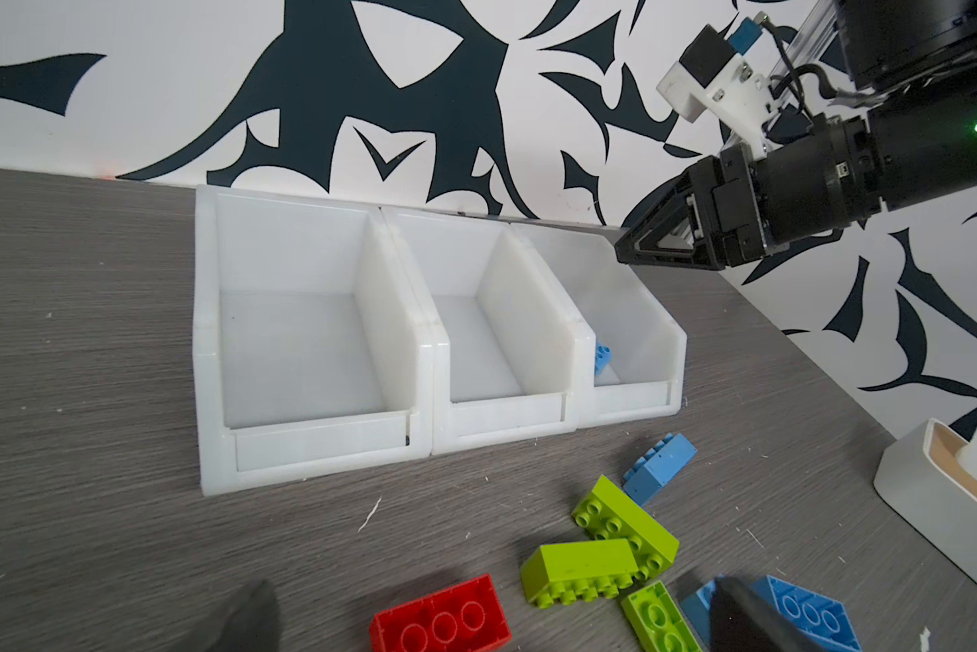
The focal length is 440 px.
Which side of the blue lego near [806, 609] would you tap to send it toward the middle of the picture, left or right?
right
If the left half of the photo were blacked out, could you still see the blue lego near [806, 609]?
yes
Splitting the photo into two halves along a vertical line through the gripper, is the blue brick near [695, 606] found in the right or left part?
right
